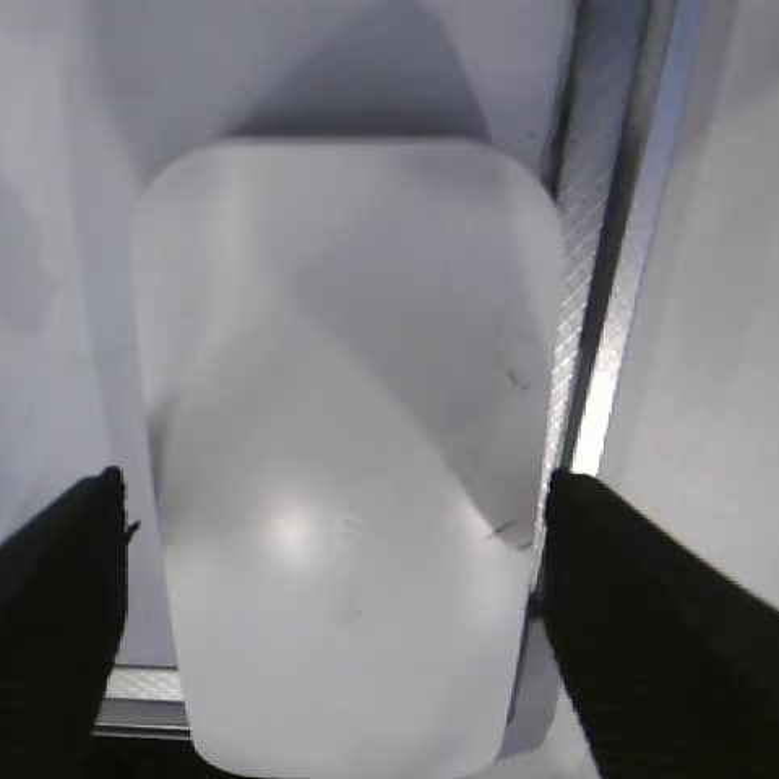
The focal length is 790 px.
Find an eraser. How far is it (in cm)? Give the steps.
Position in the image: (344, 408)
Edges: (153, 457), (542, 457)
Apparent size = 542 - 153 = 389 px
Physical size ≈ 6.1 cm
Distance from the camera = focal length × physical size / apparent size = 790 × 6.1 / 389 = 12.4 cm
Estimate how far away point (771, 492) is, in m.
0.18
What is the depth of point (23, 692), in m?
0.09
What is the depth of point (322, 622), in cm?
13.8
